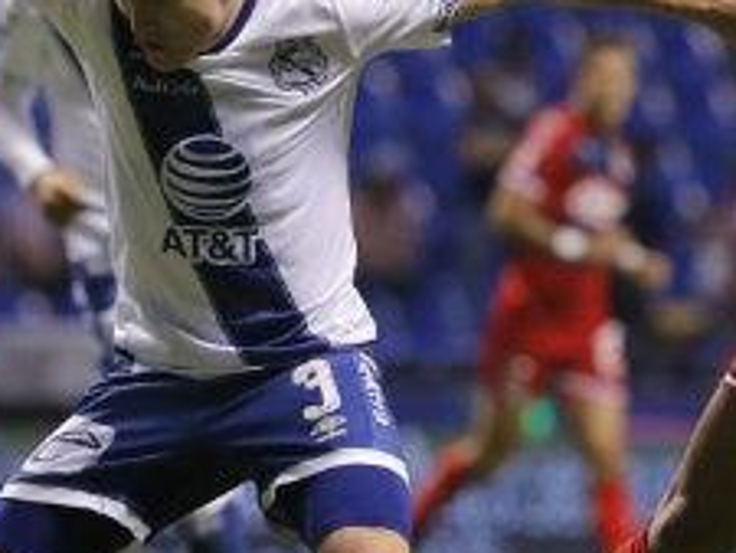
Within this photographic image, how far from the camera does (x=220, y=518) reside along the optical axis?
2310cm

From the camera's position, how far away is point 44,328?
119 feet

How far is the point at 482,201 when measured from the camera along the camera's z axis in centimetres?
4237

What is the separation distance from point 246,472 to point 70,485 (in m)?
0.37

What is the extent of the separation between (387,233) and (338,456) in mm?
26381

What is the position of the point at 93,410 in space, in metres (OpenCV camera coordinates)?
(-0.59, 0.29, 15.47)

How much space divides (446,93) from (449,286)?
3114 millimetres

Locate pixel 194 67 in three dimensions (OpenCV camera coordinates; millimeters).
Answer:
(-357, -431, 14915)

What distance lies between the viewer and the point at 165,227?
1523 centimetres

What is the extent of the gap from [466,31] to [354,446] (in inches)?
1236

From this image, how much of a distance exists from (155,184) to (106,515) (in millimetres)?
709

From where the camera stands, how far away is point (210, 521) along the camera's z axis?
75.5 feet

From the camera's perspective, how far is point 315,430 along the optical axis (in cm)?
1513

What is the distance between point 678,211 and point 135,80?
95.4 ft

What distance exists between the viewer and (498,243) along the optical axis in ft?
139

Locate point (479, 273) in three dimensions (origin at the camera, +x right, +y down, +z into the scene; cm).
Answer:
(65, -2, 4222)

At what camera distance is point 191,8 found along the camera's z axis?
578 inches

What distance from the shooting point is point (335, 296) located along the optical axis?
50.6 ft
